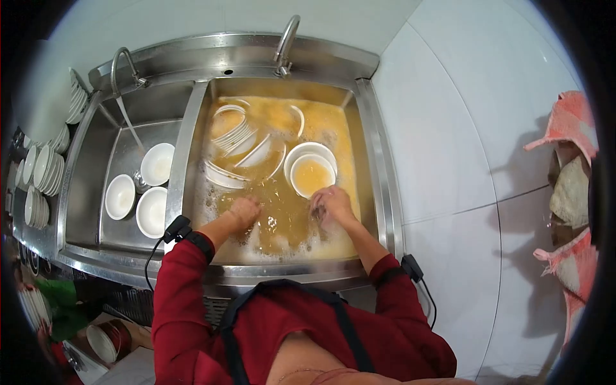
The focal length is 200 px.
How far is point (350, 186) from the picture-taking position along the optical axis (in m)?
0.634

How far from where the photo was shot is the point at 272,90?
0.651 m

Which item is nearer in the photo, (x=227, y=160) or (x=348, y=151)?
(x=227, y=160)

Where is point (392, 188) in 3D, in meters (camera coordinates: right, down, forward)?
(0.262, -0.035, 0.537)

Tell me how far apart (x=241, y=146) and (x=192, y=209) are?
0.248 metres

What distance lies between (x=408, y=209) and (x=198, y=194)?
0.612 m

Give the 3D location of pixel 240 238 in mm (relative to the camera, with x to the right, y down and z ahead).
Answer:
(-175, 106, 527)

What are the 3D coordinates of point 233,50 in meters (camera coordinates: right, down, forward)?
(-0.269, -0.578, 0.562)

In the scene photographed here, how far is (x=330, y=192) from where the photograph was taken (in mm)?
542

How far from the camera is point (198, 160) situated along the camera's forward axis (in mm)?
529

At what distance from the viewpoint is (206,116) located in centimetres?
56.6

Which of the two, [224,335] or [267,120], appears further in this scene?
[267,120]

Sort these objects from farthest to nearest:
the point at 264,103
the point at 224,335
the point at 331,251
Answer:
the point at 264,103 > the point at 331,251 > the point at 224,335

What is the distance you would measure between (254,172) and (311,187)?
184 millimetres

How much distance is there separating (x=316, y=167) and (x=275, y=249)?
292mm

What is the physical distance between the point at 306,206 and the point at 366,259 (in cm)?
24.5

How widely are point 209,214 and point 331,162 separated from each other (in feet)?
1.353

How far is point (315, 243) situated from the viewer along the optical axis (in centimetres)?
57.7

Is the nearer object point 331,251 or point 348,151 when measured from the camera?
point 331,251

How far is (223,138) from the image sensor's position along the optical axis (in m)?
0.579

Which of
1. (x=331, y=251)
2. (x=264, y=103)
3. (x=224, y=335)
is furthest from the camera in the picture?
(x=264, y=103)

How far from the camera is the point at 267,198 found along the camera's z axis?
22.91 inches

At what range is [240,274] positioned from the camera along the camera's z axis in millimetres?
405
